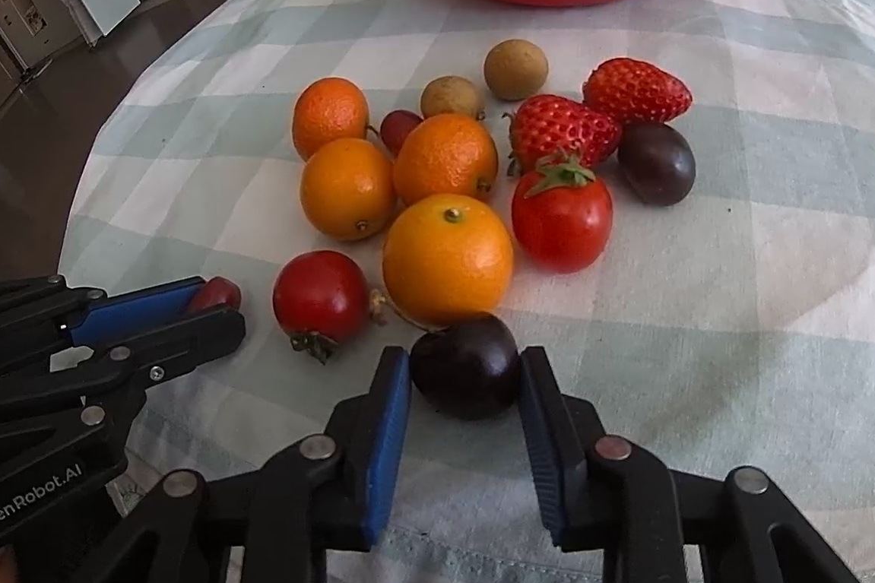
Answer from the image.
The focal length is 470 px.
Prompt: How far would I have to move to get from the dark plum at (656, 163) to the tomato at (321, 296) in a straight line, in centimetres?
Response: 11.3 centimetres

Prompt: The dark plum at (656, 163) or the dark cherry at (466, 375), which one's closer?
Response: the dark cherry

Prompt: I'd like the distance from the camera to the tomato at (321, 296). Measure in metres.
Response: 0.135 metres

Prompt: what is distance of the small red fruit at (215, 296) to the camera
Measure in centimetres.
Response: 15.1 centimetres

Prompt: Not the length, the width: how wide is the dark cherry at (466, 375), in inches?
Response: 1.1 inches

